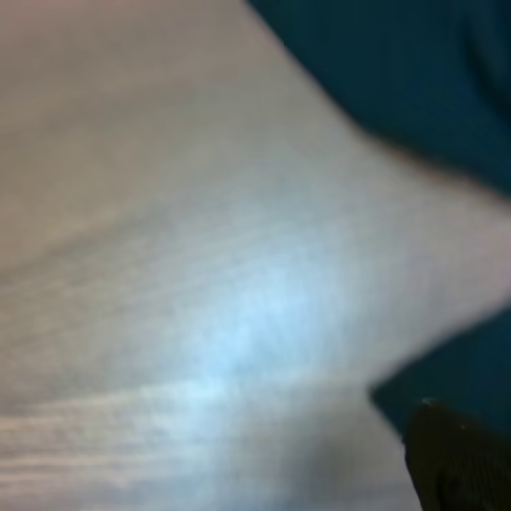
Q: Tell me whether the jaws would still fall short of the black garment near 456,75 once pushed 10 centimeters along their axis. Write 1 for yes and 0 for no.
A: 1
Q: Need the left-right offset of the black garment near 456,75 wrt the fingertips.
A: 16.9 centimeters right
